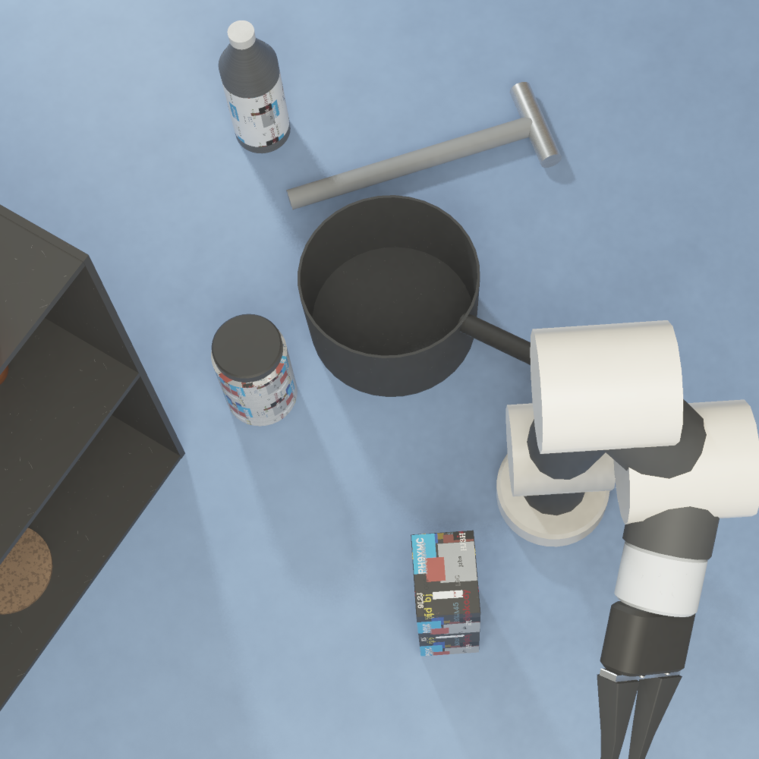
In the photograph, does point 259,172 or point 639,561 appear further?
point 259,172

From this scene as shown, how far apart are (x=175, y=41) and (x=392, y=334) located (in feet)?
1.654

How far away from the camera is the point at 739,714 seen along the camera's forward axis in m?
1.535

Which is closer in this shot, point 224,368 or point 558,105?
point 224,368

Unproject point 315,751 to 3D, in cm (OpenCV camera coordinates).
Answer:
(-6.6, 38.5, 154.3)

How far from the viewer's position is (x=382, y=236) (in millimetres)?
1743

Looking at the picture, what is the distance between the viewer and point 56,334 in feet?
4.854

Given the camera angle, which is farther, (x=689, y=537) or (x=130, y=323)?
(x=130, y=323)

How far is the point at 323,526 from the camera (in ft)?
5.376

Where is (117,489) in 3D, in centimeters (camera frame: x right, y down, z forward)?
(-29.2, 12.3, 166.0)

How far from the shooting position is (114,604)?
1.616 meters

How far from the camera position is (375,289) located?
1.746 m

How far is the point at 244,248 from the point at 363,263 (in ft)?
0.480

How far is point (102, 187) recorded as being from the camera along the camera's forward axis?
1.825 meters

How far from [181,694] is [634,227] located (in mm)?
749

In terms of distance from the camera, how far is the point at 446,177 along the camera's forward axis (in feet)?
5.925

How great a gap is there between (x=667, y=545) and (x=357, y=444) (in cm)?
57.9
